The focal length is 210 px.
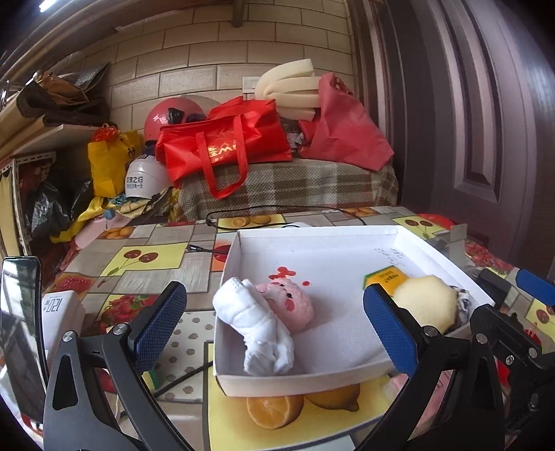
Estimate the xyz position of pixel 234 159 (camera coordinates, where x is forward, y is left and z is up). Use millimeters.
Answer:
(554, 111, 182)

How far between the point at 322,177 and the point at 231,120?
32.1cm

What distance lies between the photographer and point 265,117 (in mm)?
568

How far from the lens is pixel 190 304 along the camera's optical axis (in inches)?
9.30

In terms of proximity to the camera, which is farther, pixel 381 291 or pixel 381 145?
pixel 381 145

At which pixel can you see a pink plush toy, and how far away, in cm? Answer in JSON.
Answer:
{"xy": [291, 301], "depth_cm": 18.3}

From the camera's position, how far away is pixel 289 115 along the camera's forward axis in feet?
2.28

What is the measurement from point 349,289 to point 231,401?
7.55 inches

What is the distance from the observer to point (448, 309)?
130 millimetres

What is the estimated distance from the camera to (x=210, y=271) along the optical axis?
1.012ft

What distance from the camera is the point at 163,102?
0.60 meters

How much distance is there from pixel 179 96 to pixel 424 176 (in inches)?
42.71

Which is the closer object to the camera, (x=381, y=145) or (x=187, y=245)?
(x=187, y=245)

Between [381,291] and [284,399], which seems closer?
[381,291]

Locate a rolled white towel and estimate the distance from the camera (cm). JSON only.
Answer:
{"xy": [258, 329], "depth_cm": 13.9}

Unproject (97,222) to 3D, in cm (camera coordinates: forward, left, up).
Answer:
(57.6, 64.0, 1.7)

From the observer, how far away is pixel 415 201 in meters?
0.70

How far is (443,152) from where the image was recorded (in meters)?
0.61

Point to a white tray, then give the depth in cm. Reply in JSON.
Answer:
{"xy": [312, 230], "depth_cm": 34.3}

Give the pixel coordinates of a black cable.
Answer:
(259, 206)

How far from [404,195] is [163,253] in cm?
77.8
